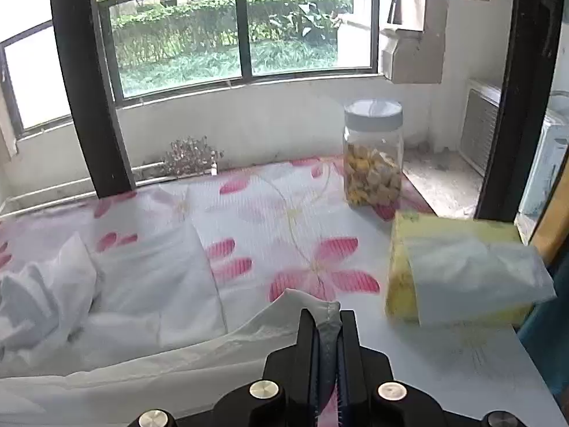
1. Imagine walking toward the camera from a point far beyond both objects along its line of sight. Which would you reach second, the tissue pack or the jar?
The tissue pack
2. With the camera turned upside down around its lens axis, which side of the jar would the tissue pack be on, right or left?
Left
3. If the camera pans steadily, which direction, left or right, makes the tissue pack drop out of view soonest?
Left
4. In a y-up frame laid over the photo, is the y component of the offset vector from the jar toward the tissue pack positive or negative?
Negative
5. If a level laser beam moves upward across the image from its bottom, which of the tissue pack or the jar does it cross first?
The tissue pack
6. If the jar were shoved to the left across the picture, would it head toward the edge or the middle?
The middle
